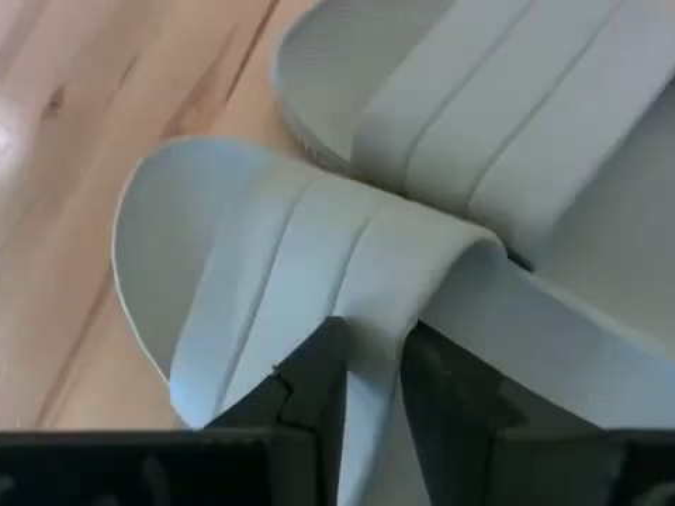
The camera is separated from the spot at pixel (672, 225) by 18 centimetres.
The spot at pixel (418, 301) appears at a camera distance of 10 centimetres.
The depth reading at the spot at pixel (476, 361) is 8 centimetres.
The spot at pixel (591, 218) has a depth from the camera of 18 centimetres.
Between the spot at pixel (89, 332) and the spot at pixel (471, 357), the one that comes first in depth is the spot at pixel (471, 357).
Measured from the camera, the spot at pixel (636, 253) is 18 centimetres away.
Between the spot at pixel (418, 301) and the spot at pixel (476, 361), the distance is 2 centimetres.
